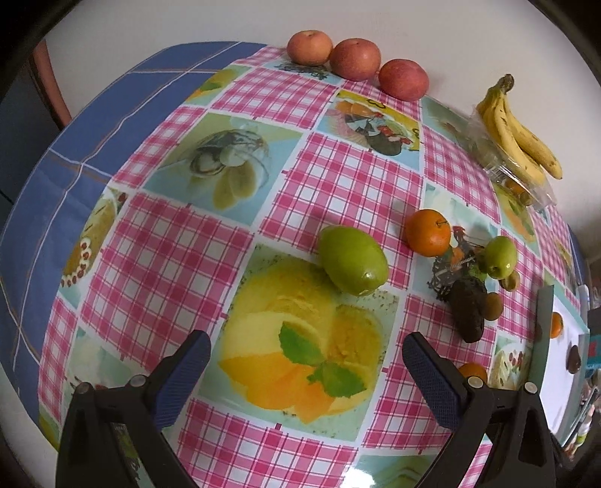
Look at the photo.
Prompt: If this image had been mistakenly mirrored left-to-right, on which side of the dark avocado would the small green fruit seen at (352,259) appear, left or right?
Response: Right.

Prompt: For someone facing the camera, would it be right to tell them the dark avocado is on their right compared to the small green fruit seen at (352,259)?
Response: No.

